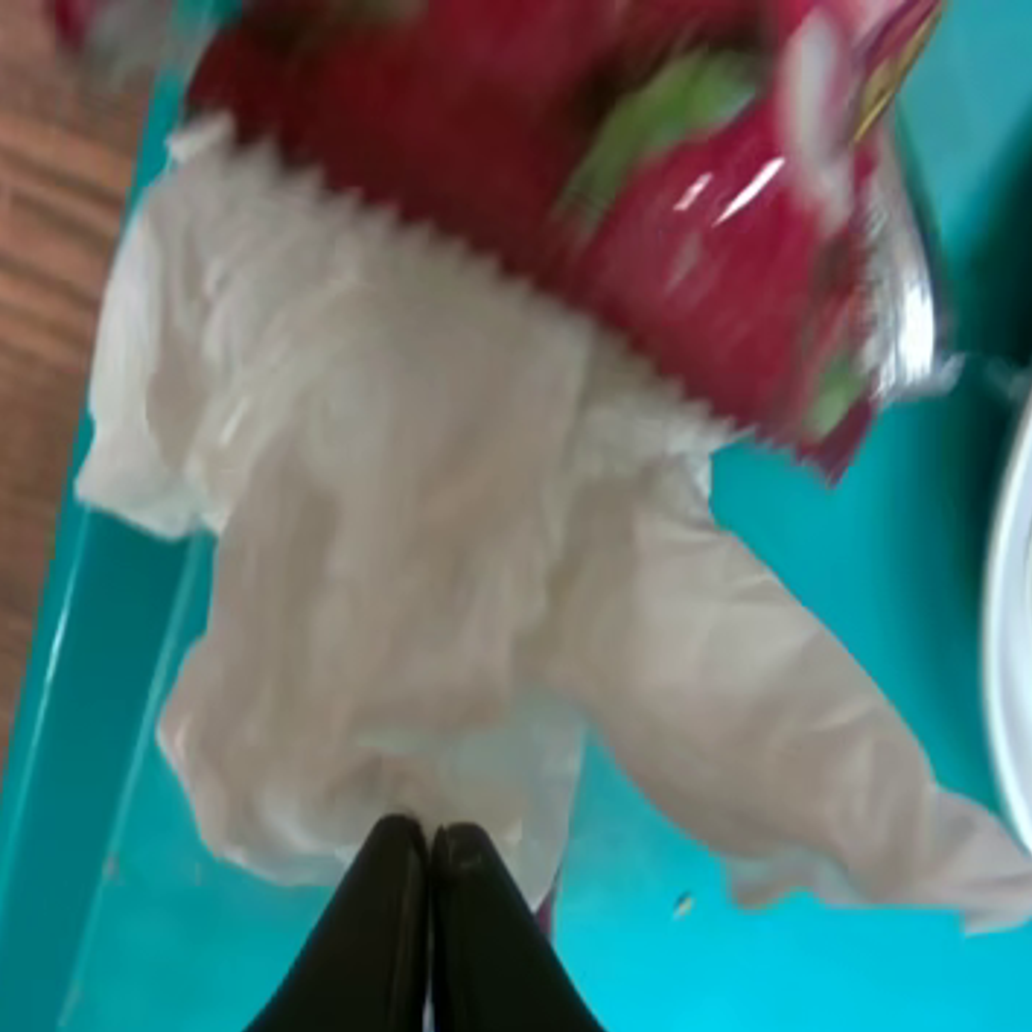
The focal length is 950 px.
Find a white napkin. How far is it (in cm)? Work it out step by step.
Pixel: (491, 593)
Edges: (95, 419), (1021, 920)
Size in pixels = sqrt((1021 - 95)**2 + (920 - 419)**2) = 1053 px
True size ~ 12.1 cm
Depth = focal length * true size / size in pixels = 950 * 12.1 / 1053 = 10.9 cm
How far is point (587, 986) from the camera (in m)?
0.167
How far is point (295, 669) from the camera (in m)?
0.106
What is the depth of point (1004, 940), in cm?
15.2
